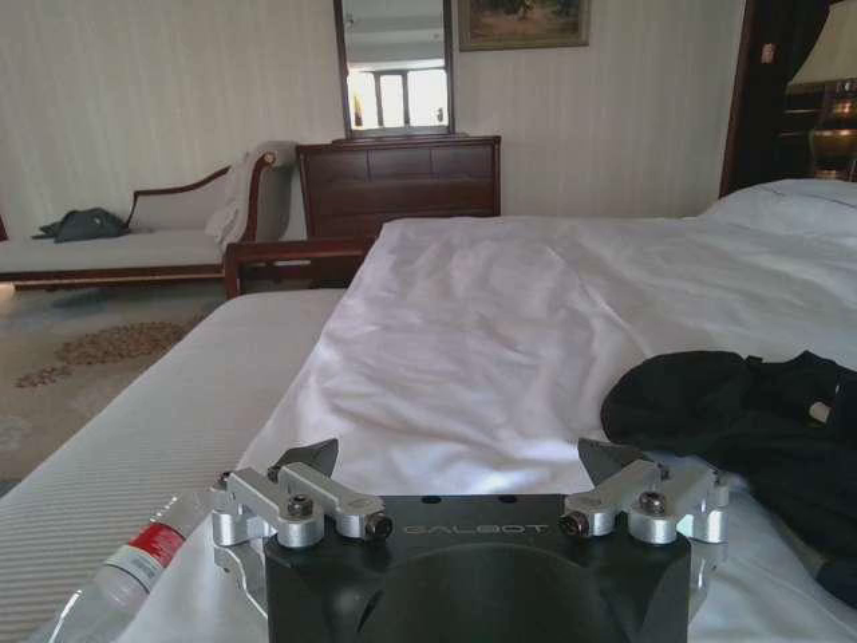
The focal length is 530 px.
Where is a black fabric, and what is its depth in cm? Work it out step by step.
Position in the image: (82, 224)
Opposite edges: (41, 229), (121, 220)
Size in pixels = sqrt((121 - 41)^2 + (229 - 220)^2) = 81 px
True size ≈ 47.2 cm
Depth = focal length * true size / size in pixels = 530 * 47.2 / 81 = 308.8 cm
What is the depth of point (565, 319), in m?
0.73
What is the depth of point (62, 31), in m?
3.09
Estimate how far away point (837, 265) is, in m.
0.88
